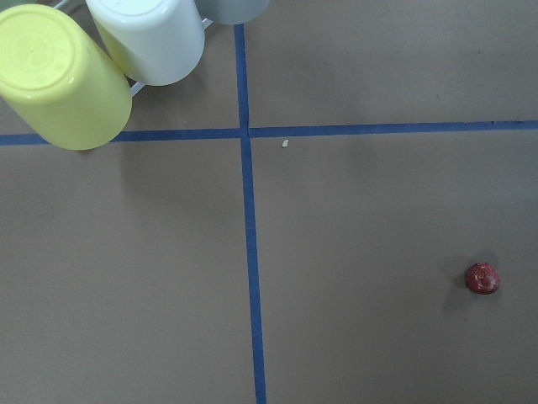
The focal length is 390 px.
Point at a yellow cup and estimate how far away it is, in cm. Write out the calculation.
Location: (60, 82)
Endpoints: (18, 114), (91, 40)
Size in pixels = √((91 - 18)² + (114 - 40)²) = 104 px
True size ≈ 6.2 cm
Distance from the camera = focal length × true size / size in pixels = 390 × 6.2 / 104 = 23.2 cm
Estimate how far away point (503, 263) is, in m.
0.407
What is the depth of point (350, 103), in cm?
39.9
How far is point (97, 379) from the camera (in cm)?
35.1
